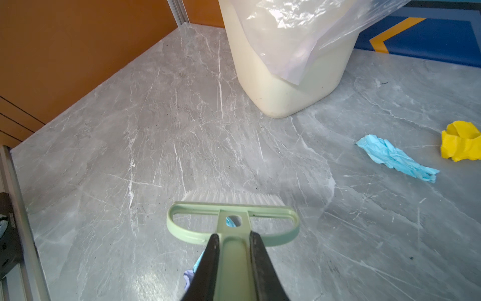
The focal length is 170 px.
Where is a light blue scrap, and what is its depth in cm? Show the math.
Location: (395, 158)
Edge pixels: (391, 168), (402, 150)
Apparent size = sqrt((402 - 391)^2 + (168 - 150)^2) = 21 px
Real size: about 3.2 cm
Distance = focal length * real size / apparent size = 170 * 3.2 / 21 = 25.9 cm
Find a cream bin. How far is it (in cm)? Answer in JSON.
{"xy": [286, 91], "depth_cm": 27.4}
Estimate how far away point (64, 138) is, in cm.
45.6
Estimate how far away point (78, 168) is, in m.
0.381
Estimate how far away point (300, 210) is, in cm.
24.2
